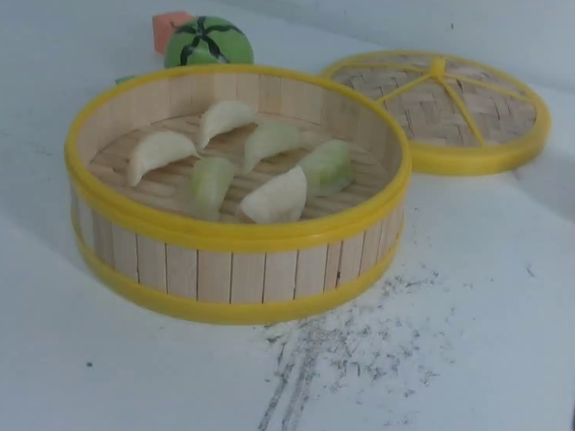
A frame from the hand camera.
<question>Relative to the camera, is the surface at (175, 408) farther off than the surface at (68, 216)?
a: Yes
b: No</question>
<answer>b</answer>
<question>How far back from the lens is the surface at (214, 49)?
a: 417 millimetres
b: 295 millimetres
c: 208 millimetres
d: 592 millimetres</question>
<answer>d</answer>
<question>which is nearer, the surface at (193, 383) or the surface at (385, 176)
a: the surface at (193, 383)
b: the surface at (385, 176)</question>
<answer>a</answer>
<question>How far into the scene is the surface at (50, 43), counting from the camera?
a: 759 millimetres
b: 1264 millimetres
c: 455 millimetres</question>
<answer>a</answer>
<question>Work out how far the surface at (537, 165) is from the camera's viewpoint.
a: 605 millimetres
b: 892 millimetres</question>
<answer>a</answer>
